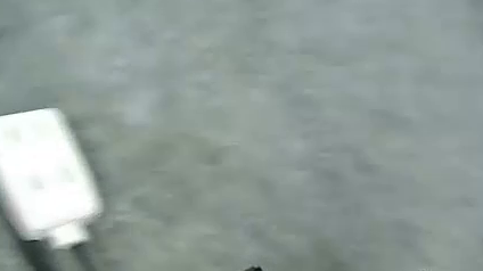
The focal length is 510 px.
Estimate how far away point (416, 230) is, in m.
0.324
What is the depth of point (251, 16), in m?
0.293
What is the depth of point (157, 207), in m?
0.245
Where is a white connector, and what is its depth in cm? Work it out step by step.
Position in the image: (40, 177)
Opposite edges: (11, 113), (73, 245)
Size in the image = √((73 − 11)² + (245 − 113)²) = 146 px
Physical size ≈ 6.0 cm
Distance from the camera = focal length × physical size / size in the image = 510 × 6.0 / 146 = 21.0 cm
